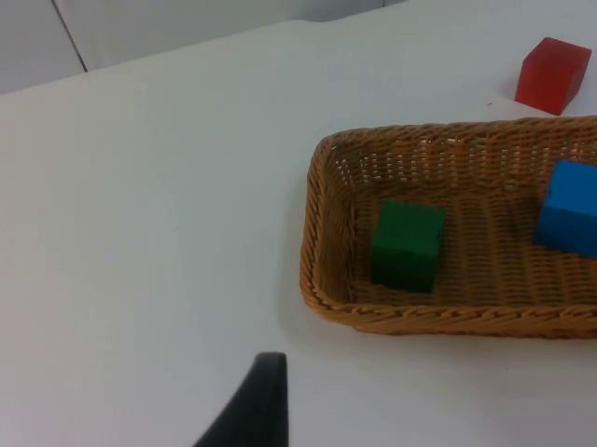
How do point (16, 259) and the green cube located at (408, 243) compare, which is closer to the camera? The green cube located at (408, 243) is in front.
